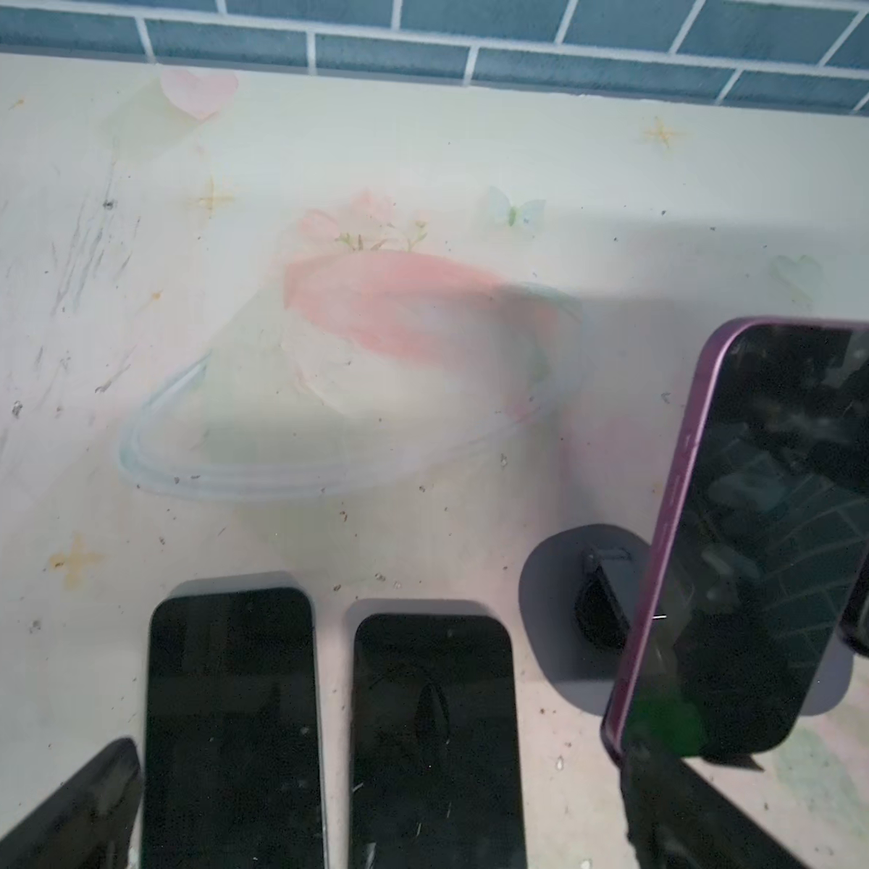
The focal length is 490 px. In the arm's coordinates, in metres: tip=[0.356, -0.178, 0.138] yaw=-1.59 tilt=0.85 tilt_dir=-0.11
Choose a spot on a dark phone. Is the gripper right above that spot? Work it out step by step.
Dark phone: at (234, 804)
Spot straight below the gripper: (341, 717)
Offset right in the image ≈ -0.043 m
Offset up in the image ≈ -0.029 m
Image right, in the arm's axes = (cos(yaw), sin(yaw)) = (cos(-1.59), sin(-1.59)) = (-0.019, -1.000)
Image up, in the arm's axes = (-sin(yaw), cos(yaw)) = (1.000, -0.019)
Move = offset right × image right + offset up × image up = -0.043 × (-0.019, -1.000) + (-0.029) × (1.000, -0.019) = (-0.028, 0.044) m
New position = tip + move = (0.356, -0.178) + (-0.028, 0.044) = (0.328, -0.134) m
Distance to move = √((-0.028)² + 0.044²) = 0.052 m
Lined up (within 0.02 m)? 0.052 ≥ 0.02, so no
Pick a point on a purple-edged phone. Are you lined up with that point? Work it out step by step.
Purple-edged phone: at (809, 396)
Spot straight below the gripper: (341, 717)
Offset right in the image ≈ 0.124 m
Offset up in the image ≈ 0.081 m
Image right, in the arm's axes = (cos(yaw), sin(yaw)) = (cos(-1.59), sin(-1.59)) = (-0.019, -1.000)
Image up, in the arm's axes = (-sin(yaw), cos(yaw)) = (1.000, -0.019)
Move = offset right × image right + offset up × image up = 0.124 × (-0.019, -1.000) + 0.081 × (1.000, -0.019) = (0.079, -0.126) m
New position = tip + move = (0.356, -0.178) + (0.079, -0.126) = (0.435, -0.304) m
Distance to move = √(0.079² + (-0.126)²) = 0.149 m
Lined up (within 0.02 m)? 0.149 ≥ 0.02, so no
